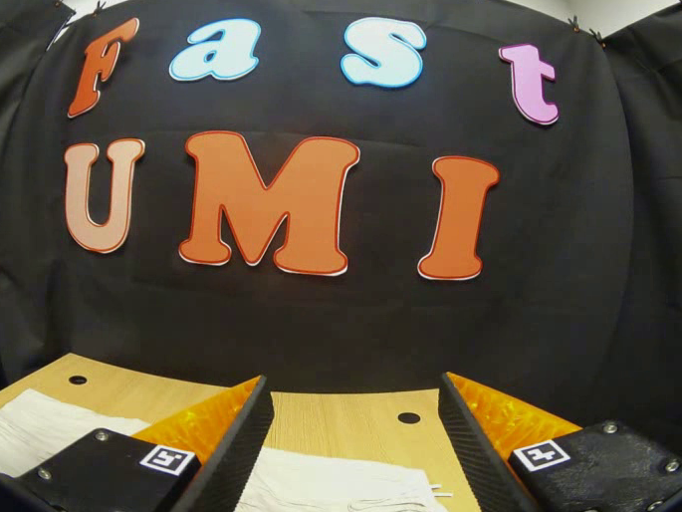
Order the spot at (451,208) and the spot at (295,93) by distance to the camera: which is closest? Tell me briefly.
the spot at (295,93)
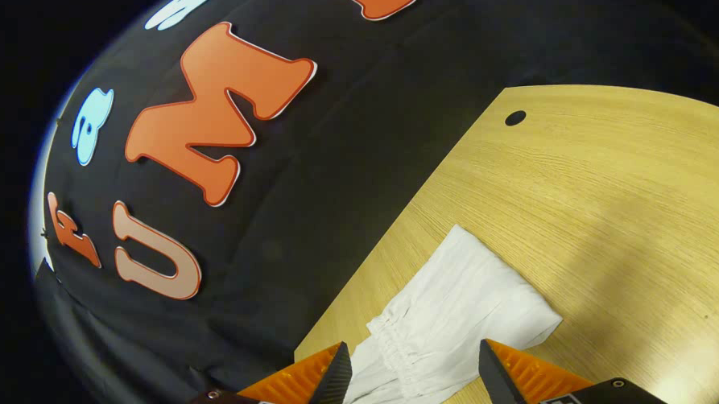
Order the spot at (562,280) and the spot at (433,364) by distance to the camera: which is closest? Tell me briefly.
the spot at (562,280)
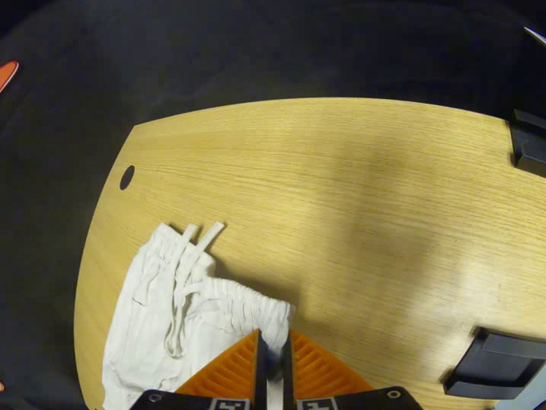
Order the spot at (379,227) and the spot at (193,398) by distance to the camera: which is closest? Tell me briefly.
the spot at (193,398)
